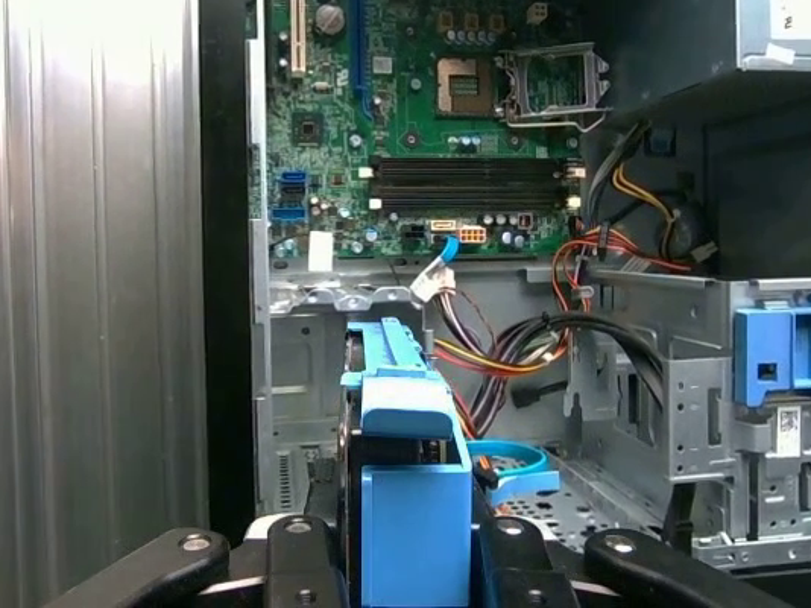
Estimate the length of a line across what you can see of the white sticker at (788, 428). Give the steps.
Actual span ~ 2.5 cm
Opposite edges: (788, 406), (788, 456)
Span in pixels = 456 - 406 = 50 px
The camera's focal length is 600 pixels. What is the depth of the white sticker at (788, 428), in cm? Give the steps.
Distance = focal length * actual span / span in pixels = 600 * 2.5 / 50 = 30.0 cm
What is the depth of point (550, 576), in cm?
9.2
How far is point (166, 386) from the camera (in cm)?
41.7
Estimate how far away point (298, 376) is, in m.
0.424
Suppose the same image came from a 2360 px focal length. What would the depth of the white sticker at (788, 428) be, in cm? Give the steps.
Distance = focal length * actual span / span in pixels = 2360 * 2.5 / 50 = 118.0 cm
